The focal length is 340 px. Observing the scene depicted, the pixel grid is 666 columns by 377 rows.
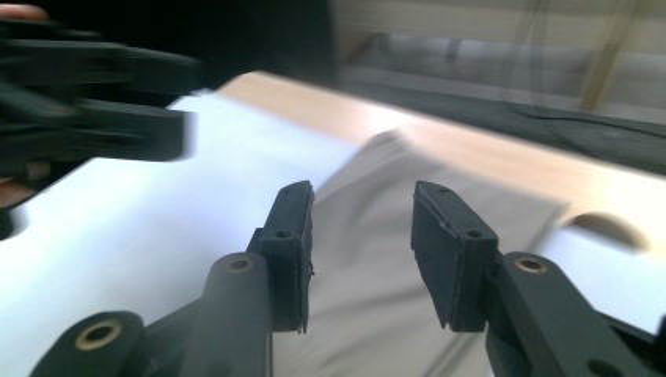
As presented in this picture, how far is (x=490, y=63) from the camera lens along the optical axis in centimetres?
159.5

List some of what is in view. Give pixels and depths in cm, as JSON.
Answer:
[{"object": "cloth", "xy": [357, 330], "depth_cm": 23.2}]

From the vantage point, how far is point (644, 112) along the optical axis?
119.2cm

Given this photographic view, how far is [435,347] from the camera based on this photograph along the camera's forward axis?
8.44 inches

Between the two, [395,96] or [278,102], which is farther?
[395,96]

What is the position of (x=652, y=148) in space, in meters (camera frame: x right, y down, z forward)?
(1.032, -0.131, 1.089)

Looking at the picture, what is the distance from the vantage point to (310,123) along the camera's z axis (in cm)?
45.4

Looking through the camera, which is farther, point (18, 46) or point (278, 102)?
point (278, 102)

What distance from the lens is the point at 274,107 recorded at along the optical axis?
0.499 metres

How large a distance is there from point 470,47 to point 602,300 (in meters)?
1.785

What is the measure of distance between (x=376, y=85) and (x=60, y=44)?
160.9 centimetres

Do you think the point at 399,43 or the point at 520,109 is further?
the point at 399,43

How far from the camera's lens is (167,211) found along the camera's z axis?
0.357m

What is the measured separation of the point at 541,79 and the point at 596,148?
0.445 meters

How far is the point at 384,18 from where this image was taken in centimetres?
146.7

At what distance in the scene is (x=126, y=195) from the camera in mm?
389

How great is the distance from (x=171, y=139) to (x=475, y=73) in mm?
1685

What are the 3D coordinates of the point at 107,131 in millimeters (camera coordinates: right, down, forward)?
(-88, -23, 132)
